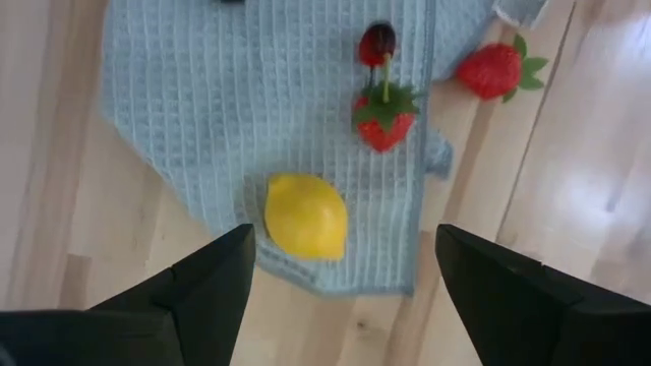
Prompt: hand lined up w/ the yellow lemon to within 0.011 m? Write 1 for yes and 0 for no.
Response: 0

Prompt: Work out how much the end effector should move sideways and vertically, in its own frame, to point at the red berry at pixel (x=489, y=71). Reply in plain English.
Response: The in-plane displacement from the gripper axis to the red berry at pixel (x=489, y=71) amounts to 0.082 m to the right and 0.049 m up.

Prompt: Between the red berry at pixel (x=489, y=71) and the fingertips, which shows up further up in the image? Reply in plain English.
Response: The red berry at pixel (x=489, y=71) is further up in the image.

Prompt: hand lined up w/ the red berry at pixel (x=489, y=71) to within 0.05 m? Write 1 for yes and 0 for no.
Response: 0

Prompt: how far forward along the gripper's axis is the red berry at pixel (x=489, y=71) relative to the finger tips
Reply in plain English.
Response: Along the gripper's pointing direction, the red berry at pixel (x=489, y=71) lies ahead of the fingertips by 0.098 m.

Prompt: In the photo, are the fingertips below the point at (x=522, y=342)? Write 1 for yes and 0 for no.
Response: 0.

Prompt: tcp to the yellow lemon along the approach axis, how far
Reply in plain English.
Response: Depth-wise, along the approach, the yellow lemon lies in front of the fingers by 0.056 m.

